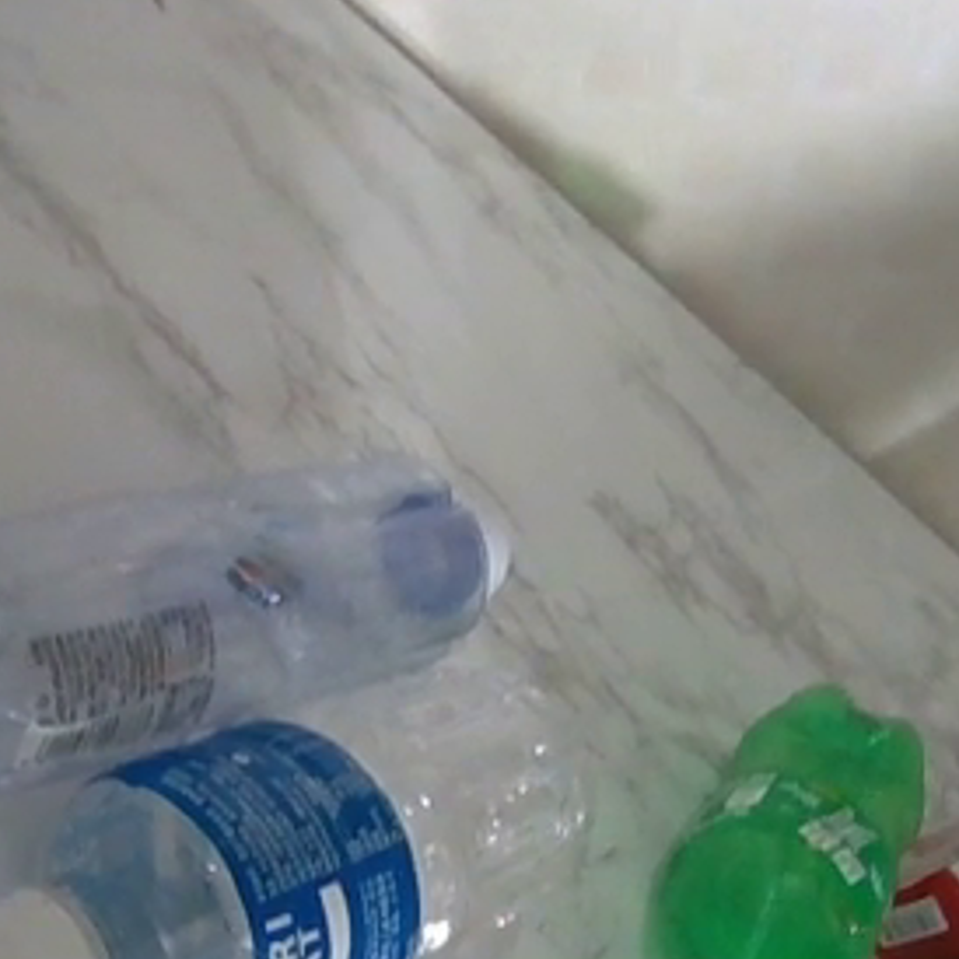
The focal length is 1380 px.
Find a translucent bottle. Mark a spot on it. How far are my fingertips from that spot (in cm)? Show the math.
Where the fingertips would meet: at (359, 957), depth ≈ 9.5 cm
Translucent bottle: at (50, 642), depth ≈ 24.7 cm
Ahead = object depth - fingertip depth = 24.7 - 9.5 = 15.2 cm
Right of the fingertips ≈ -5.4 cm
Down from the fingertips ≈ -0.9 cm
Distance = √(ahead² + right² + down²) = √(15.2² + (-5.4)² + (-0.9)²) = 16.2 cm
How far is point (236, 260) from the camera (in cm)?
42.4
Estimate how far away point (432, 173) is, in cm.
53.3
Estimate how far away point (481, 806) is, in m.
0.335
